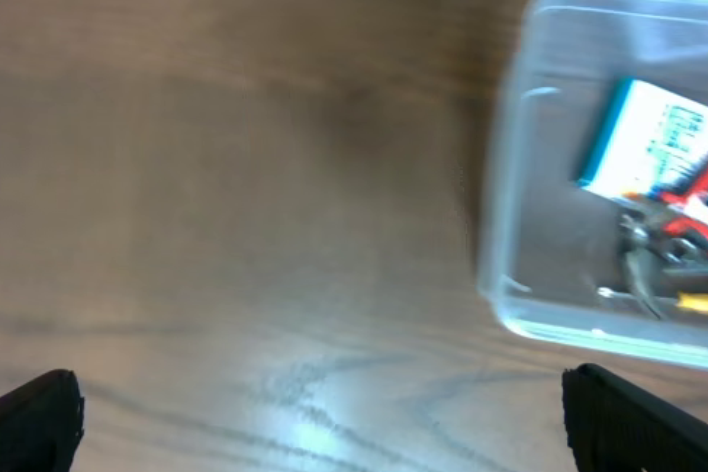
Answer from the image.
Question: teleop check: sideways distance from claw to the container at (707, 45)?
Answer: Around 24.4 cm right.

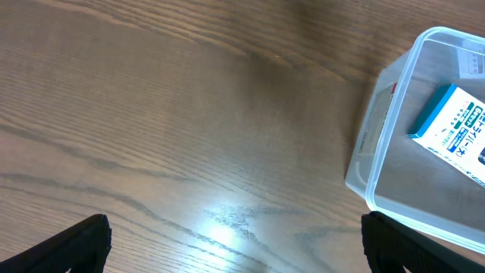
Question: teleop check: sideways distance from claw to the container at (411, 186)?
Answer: Around 21.7 cm right.

